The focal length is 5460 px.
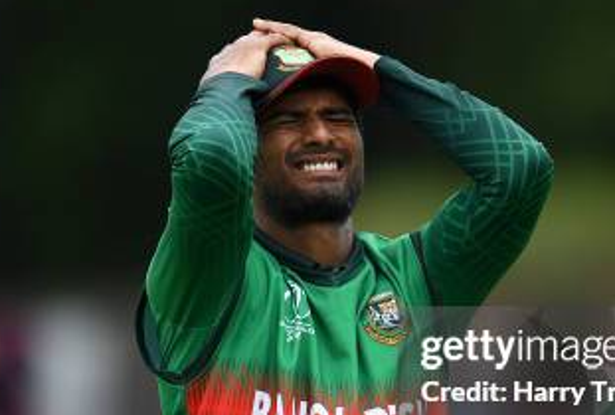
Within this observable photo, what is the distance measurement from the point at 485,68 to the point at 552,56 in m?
0.63

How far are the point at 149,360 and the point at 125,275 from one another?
35.7m

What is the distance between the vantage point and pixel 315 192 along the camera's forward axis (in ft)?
38.6

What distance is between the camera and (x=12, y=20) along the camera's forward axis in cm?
4853

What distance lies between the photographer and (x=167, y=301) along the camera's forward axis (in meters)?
11.5

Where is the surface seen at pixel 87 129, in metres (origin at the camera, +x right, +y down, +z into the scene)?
(-1.93, -0.69, 47.97)

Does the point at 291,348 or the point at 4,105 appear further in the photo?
the point at 4,105

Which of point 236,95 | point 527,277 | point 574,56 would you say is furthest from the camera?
point 574,56

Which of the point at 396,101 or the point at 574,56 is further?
the point at 574,56

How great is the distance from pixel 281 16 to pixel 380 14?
7.79ft

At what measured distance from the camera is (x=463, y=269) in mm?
12212

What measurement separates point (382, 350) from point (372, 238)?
649 mm

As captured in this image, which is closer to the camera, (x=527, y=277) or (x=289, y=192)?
(x=289, y=192)

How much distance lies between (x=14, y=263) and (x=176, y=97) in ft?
11.1

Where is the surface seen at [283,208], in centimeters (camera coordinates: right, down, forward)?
(-5, 0, 1187)

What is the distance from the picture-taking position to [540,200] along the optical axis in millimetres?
12213

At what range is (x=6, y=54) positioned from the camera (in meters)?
48.5

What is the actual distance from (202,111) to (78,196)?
3757 cm

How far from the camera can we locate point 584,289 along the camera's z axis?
3825cm

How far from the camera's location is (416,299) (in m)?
12.2

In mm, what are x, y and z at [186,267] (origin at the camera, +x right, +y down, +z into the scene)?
(-250, 125, 11303)

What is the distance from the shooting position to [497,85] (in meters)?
45.0

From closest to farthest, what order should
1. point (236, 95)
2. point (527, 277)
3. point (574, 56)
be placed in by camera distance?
point (236, 95) → point (527, 277) → point (574, 56)
